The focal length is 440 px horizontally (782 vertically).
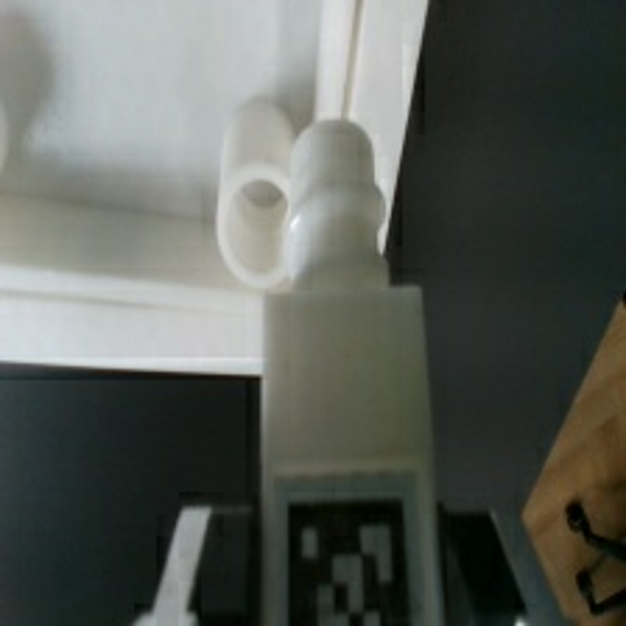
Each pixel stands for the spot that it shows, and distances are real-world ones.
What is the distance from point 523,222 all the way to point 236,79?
140 millimetres

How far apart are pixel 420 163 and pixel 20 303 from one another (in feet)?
0.544

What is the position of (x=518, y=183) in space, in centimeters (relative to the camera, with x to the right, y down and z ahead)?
(9.3, -3.2, 20.4)

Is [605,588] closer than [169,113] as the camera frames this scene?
No

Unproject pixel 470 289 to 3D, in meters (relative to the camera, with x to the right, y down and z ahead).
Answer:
(0.079, -0.005, 0.227)

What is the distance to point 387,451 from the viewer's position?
0.078m

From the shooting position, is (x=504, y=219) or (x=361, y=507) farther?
(x=504, y=219)

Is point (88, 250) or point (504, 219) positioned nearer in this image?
point (88, 250)

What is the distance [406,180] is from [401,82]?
52 mm

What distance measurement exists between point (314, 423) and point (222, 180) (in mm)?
103

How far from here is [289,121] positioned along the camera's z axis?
0.179 meters

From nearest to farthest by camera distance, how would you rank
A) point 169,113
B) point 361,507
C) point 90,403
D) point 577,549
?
1. point 361,507
2. point 169,113
3. point 90,403
4. point 577,549

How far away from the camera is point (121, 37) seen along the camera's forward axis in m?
0.161

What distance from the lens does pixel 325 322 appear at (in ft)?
0.267

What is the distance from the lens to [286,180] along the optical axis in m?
0.162

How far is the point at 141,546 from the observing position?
287 millimetres

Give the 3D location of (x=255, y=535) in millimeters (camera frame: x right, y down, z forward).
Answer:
(-11, 23, 79)

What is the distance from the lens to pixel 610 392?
1.453 meters

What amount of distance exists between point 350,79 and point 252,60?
0.041 metres

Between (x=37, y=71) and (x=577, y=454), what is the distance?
175.8 cm

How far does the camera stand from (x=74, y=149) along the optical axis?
0.176 meters

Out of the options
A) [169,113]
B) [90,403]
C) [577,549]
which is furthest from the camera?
[577,549]

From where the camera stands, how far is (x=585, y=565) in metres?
1.858
